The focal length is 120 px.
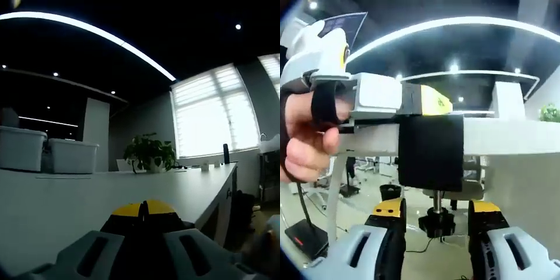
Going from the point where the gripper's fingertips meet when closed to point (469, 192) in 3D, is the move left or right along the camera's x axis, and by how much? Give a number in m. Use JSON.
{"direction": "right", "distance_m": 0.331}

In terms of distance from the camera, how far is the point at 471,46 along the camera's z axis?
75.02 inches

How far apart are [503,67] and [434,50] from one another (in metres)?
1.736

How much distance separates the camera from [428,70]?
2997mm

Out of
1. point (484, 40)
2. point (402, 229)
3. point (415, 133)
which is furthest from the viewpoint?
point (484, 40)

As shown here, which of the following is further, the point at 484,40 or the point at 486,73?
the point at 486,73

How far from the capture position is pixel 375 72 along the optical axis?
10.515 feet

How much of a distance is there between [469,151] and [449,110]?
58 mm

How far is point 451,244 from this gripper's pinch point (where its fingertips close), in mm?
914

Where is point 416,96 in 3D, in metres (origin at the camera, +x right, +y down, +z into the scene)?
(-0.004, -0.034, 0.092)

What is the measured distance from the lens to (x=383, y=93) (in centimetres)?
7.4

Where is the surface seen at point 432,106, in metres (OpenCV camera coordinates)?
(0.010, -0.028, 0.100)

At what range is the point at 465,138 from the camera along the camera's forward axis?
77mm

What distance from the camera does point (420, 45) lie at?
215.5 centimetres

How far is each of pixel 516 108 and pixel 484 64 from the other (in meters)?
1.337

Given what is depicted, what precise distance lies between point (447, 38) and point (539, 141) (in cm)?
278.1

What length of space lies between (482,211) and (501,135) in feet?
0.187

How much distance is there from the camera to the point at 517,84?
215.2cm

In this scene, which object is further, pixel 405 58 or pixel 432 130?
pixel 405 58

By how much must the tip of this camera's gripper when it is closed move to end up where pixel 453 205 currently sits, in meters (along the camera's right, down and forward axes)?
(0.248, 0.527, 0.836)

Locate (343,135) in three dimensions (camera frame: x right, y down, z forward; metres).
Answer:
(-0.093, -0.006, 0.129)

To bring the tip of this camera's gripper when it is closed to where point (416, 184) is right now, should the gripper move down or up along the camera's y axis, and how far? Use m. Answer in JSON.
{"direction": "up", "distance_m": 0.024}

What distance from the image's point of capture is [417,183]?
3.29 inches

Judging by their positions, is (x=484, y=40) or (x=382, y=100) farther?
(x=484, y=40)

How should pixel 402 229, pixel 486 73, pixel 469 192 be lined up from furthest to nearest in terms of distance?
pixel 486 73
pixel 469 192
pixel 402 229

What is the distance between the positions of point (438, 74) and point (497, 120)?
137.73 inches

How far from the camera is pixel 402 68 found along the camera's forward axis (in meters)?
3.014
